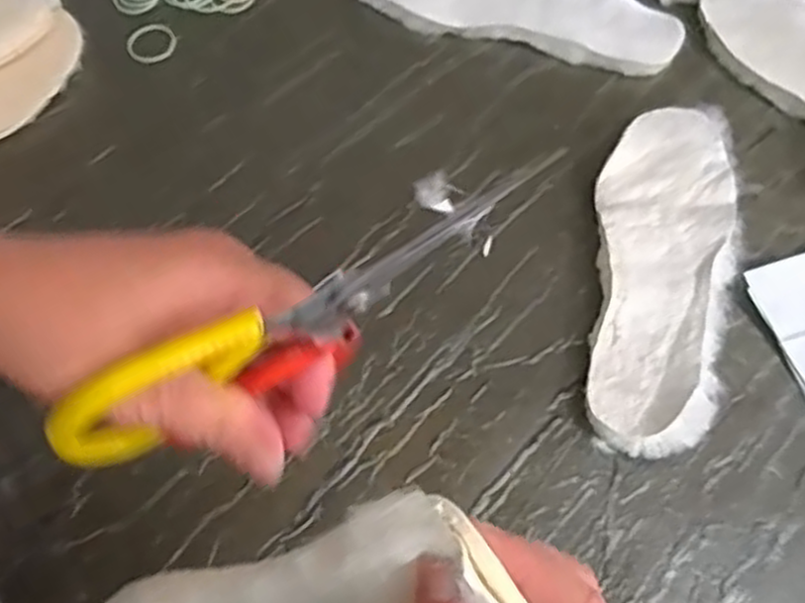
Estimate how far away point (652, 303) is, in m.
0.505
